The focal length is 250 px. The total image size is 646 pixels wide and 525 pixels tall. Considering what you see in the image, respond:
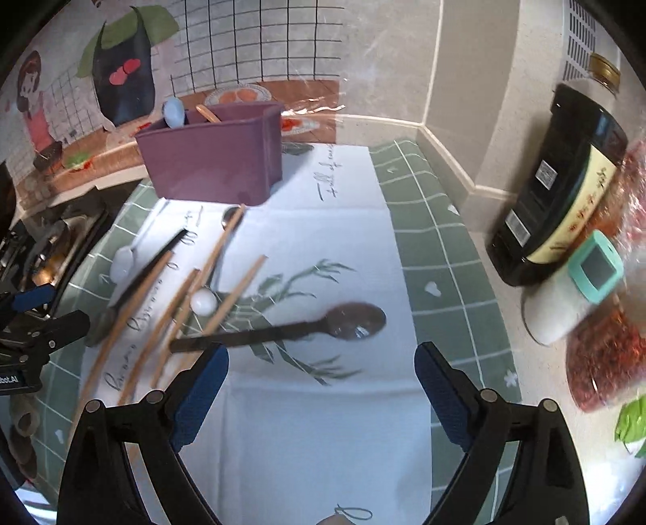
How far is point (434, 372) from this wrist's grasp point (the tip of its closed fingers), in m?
0.06

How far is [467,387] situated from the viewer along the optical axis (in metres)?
0.07

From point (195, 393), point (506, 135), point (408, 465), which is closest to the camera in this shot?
point (195, 393)

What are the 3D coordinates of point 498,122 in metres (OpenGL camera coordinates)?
(0.175, 0.151, -0.165)

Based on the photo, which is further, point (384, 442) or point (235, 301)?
point (235, 301)

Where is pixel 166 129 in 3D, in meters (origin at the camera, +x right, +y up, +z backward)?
(-0.171, 0.159, -0.200)

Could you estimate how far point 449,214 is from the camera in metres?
0.24

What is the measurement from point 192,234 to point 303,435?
0.743 feet

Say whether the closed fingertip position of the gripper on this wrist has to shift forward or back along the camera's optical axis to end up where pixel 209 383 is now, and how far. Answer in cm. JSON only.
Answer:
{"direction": "back", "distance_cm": 4.5}

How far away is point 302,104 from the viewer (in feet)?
1.07

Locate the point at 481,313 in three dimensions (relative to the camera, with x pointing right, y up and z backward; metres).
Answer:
(0.137, -0.034, -0.180)

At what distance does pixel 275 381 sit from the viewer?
0.16 metres

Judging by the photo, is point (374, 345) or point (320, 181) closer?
point (374, 345)

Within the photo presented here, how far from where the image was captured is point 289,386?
15.5cm

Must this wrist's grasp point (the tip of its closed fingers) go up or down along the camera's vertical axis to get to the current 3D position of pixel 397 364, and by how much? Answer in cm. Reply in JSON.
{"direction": "down", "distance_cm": 2.8}

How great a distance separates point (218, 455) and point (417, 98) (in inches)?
19.66

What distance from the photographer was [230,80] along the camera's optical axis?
0.29 meters

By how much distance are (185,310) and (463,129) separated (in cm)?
36.2

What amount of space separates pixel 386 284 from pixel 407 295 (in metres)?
0.02

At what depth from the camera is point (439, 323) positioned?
0.18 m

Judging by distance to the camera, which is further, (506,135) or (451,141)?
(451,141)

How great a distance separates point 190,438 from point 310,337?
0.12 metres

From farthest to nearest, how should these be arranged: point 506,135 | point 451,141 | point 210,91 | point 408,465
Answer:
point 210,91 → point 451,141 → point 506,135 → point 408,465

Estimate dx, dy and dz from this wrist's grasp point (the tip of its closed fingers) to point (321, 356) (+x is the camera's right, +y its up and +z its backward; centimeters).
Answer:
(-0.1, -2.2, -4.1)

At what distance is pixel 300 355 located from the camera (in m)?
0.17

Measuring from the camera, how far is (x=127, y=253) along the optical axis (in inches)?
8.68

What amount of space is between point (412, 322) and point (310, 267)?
10.0cm
